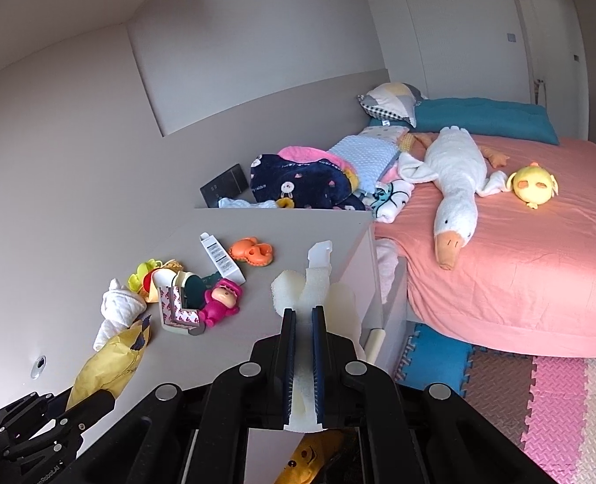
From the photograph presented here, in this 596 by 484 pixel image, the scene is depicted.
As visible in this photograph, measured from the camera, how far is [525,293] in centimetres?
59.6

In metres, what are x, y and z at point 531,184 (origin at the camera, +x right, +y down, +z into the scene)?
(0.857, -0.223, 0.703)

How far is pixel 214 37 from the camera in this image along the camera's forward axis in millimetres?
658

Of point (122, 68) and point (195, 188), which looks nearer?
point (122, 68)

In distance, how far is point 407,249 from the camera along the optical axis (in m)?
0.78

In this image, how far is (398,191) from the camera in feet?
3.02

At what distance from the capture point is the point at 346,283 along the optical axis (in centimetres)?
37.9

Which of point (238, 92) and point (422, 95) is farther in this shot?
point (422, 95)

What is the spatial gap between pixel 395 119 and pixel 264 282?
167.5 cm

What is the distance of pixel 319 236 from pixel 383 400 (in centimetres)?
36.9

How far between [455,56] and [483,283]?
2.51 m

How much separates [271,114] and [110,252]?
729 millimetres

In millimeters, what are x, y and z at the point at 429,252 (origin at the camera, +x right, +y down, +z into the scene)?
(390, 31, 742)

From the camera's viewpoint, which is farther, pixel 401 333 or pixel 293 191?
pixel 401 333

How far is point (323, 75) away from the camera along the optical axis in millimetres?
1244

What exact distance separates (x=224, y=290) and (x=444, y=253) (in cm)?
60.9

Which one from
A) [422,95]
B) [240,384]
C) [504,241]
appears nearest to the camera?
[240,384]

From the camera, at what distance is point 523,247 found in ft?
1.98

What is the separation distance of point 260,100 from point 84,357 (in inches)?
36.46

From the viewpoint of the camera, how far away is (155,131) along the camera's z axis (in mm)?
574

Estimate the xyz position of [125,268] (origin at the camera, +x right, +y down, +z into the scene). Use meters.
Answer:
(-0.412, 0.060, 0.548)

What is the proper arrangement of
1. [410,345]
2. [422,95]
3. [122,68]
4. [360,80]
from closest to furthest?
1. [122,68]
2. [410,345]
3. [360,80]
4. [422,95]

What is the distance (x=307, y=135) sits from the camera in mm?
1156
